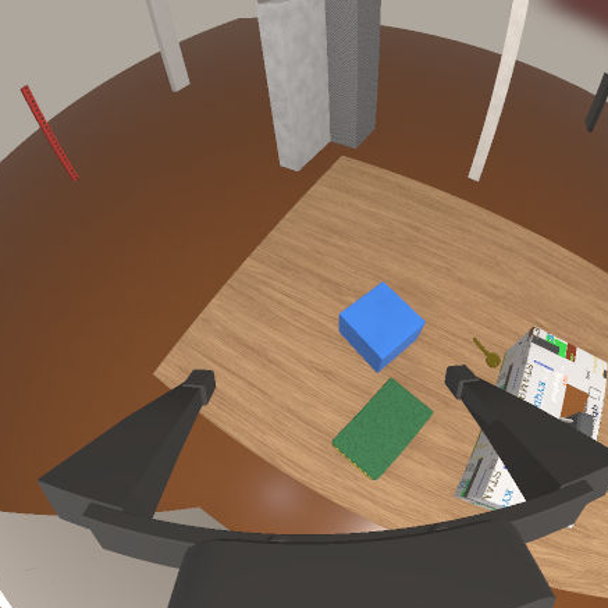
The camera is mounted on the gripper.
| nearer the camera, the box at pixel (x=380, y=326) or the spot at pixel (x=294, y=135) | box at pixel (x=380, y=326) |
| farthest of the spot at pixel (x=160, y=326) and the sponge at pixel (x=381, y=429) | spot at pixel (x=160, y=326) |
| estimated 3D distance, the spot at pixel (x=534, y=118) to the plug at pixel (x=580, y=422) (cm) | 274.1 |
